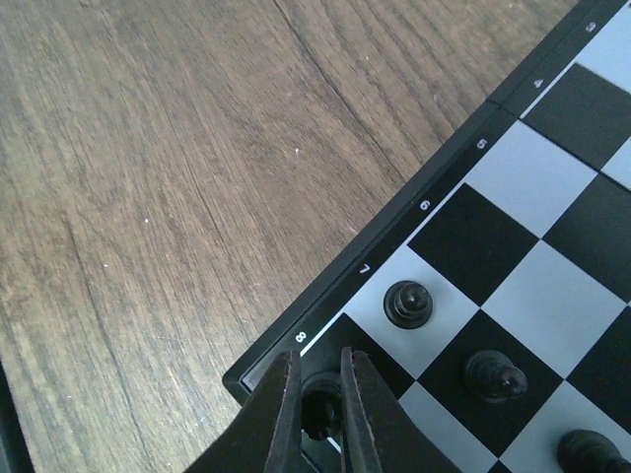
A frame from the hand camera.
[INFO] the spot at <555, 189> z distance from camera: 13 centimeters.
[INFO] the spot at <601, 440> z distance from camera: 11 centimeters.
[INFO] the spot at <444, 362> z distance from camera: 12 centimeters.
[INFO] the spot at <589, 44> z distance from camera: 14 centimeters.
[INFO] the spot at <363, 205> z distance from camera: 16 centimeters.
